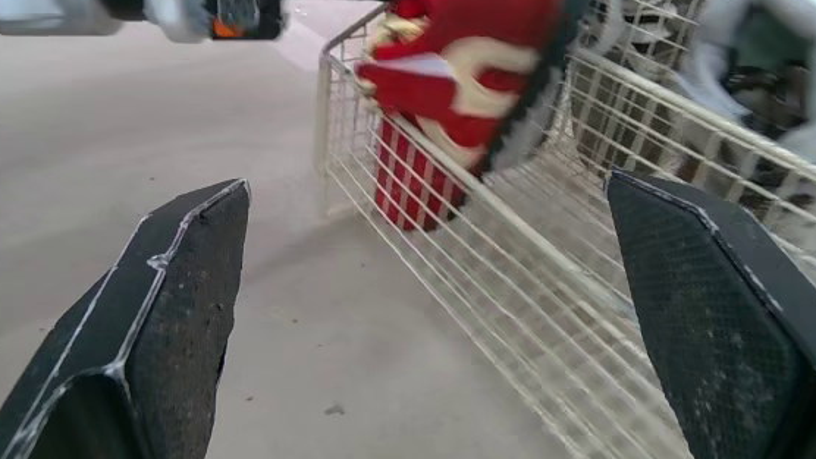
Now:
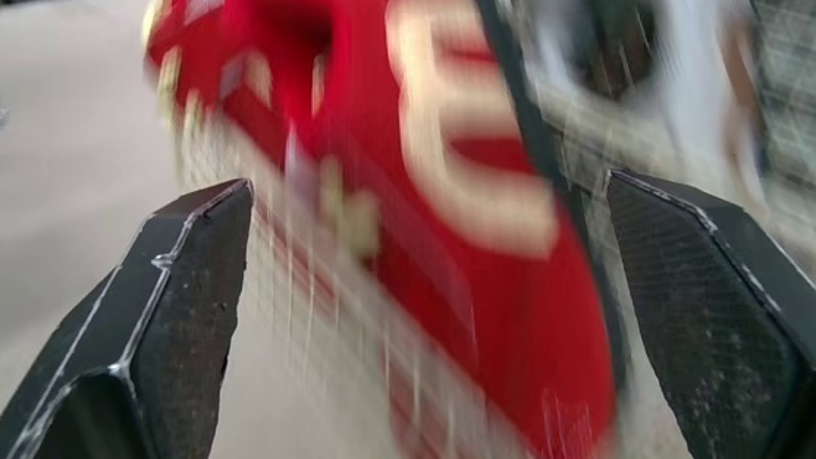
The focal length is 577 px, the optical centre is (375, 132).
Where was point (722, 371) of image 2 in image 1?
on the gripper
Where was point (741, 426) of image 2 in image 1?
on the gripper
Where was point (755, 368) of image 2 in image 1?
on the gripper
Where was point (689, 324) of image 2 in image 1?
on the gripper
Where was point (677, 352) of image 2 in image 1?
on the gripper
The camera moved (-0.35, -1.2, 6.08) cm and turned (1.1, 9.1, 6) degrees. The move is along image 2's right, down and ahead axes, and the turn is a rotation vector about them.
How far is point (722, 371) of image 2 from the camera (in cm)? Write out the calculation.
Same point in image 1: it moves with the camera, so can't triangulate
Depth by eye: about 6.8 cm
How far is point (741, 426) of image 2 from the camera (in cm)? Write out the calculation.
Same point in image 1: it moves with the camera, so can't triangulate
Depth by eye: about 6.5 cm
